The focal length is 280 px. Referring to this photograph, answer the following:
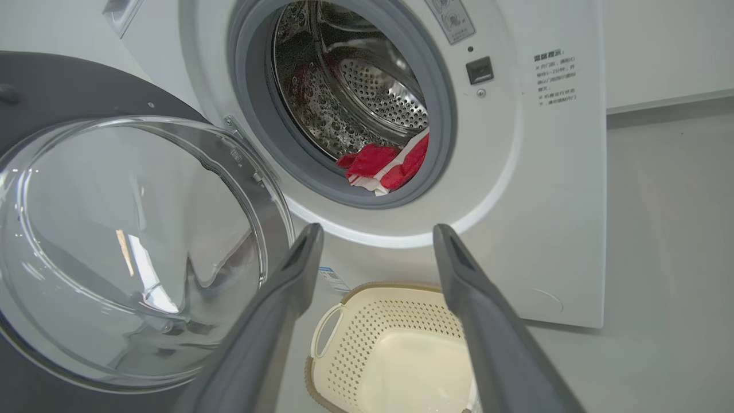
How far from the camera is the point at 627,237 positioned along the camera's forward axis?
0.51m

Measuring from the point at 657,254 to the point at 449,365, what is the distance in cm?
39.9

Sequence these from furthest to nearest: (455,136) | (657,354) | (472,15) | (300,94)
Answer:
(300,94), (657,354), (455,136), (472,15)

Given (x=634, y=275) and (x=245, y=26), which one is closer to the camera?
(x=245, y=26)

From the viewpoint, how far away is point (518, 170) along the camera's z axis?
0.909 ft

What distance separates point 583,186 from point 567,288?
174 mm

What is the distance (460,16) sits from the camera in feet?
0.73

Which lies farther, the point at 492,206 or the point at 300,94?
the point at 300,94

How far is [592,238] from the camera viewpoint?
295mm

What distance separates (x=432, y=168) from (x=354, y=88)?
431mm

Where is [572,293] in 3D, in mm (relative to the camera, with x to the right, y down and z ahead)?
(273, 117, 366)

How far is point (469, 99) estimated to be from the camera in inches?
10.51

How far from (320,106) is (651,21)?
0.71 metres

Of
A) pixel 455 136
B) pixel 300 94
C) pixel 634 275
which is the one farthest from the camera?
pixel 300 94

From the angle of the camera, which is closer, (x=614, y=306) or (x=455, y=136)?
(x=455, y=136)

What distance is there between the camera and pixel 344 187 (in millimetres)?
464

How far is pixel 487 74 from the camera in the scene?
0.799 ft

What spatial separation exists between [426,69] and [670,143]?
0.72 meters

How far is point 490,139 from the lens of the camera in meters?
0.28

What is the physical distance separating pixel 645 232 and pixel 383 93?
23.08 inches

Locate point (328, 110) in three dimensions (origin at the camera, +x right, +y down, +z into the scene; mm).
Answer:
(-85, -220, 662)

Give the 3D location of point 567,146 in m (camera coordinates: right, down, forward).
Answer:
(0.177, -0.051, 0.242)

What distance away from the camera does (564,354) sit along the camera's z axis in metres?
0.41
